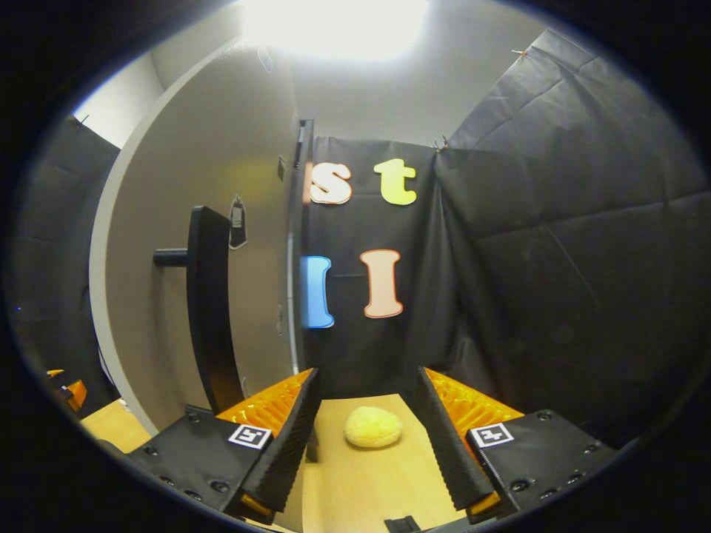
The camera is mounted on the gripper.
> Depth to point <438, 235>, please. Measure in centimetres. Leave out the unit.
101.4
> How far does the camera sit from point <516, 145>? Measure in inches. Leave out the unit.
18.0
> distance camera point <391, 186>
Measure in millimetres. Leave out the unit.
1021
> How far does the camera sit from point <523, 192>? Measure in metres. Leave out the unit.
0.477
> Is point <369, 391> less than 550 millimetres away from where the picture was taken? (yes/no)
no
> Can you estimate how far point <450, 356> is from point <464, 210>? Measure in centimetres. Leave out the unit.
71.8
